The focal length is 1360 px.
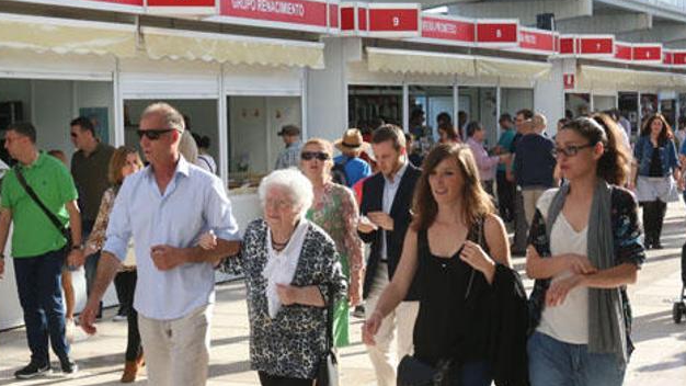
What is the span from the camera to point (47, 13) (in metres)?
11.8

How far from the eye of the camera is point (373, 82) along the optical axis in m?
17.8

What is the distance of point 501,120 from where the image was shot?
20.7m

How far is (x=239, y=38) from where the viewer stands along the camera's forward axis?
13985mm

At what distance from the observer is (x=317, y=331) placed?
5.89 m

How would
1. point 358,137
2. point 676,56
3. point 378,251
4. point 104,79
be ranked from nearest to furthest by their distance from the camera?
point 378,251, point 358,137, point 104,79, point 676,56

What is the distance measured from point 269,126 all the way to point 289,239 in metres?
10.5

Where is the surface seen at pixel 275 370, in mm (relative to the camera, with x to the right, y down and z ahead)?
(-291, 764, 5859)

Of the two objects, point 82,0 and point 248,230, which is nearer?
point 248,230

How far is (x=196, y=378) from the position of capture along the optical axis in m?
5.88

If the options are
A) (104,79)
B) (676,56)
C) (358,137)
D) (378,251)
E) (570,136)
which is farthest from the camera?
(676,56)

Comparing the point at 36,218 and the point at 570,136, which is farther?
the point at 36,218

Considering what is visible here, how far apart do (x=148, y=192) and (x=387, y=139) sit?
191 cm

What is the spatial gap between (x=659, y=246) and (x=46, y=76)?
8.99 metres

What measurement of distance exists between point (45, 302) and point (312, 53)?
6.89 m

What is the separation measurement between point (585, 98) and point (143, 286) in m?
23.6

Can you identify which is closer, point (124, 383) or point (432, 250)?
point (432, 250)

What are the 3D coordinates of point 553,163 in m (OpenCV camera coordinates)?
(2.34, -0.32, 15.21)

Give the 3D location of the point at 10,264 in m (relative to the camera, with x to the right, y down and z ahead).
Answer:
(-2.85, 0.61, 11.56)

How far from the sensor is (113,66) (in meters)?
12.8

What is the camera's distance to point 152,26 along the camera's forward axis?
13.0 meters

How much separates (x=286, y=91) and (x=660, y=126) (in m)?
4.75

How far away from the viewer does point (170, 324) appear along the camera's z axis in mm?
5865
